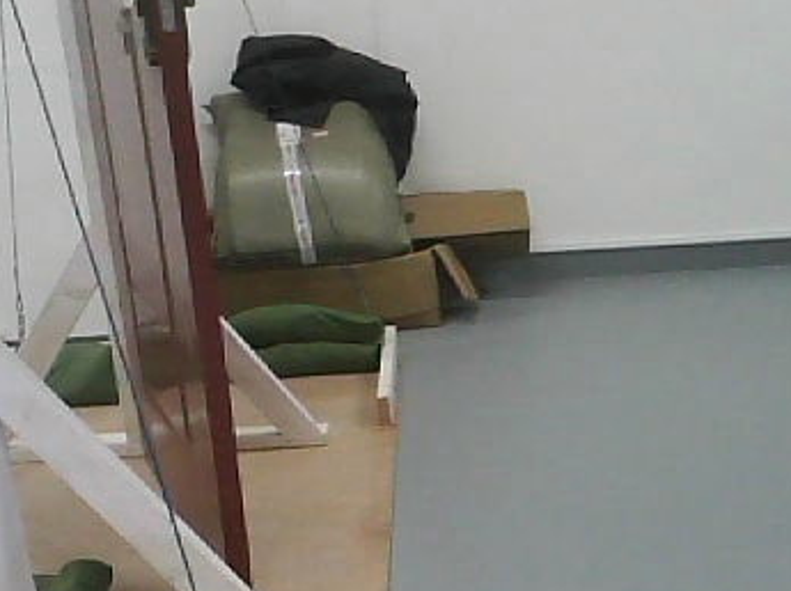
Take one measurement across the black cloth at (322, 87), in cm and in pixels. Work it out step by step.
Actual span: about 61.6 cm
Endpoints: (239, 49), (414, 130)
Span in the image = sqrt((414 - 239)^2 + (130 - 49)^2) = 193 px
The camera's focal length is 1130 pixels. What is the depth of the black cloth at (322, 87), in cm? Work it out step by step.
Depth = focal length * actual span / span in the image = 1130 * 61.6 / 193 = 360.7 cm
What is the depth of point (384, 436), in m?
2.722
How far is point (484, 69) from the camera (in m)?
3.957
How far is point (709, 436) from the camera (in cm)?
266.1
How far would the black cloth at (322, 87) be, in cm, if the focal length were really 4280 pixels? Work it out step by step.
Depth = focal length * actual span / span in the image = 4280 * 61.6 / 193 = 1366.1 cm
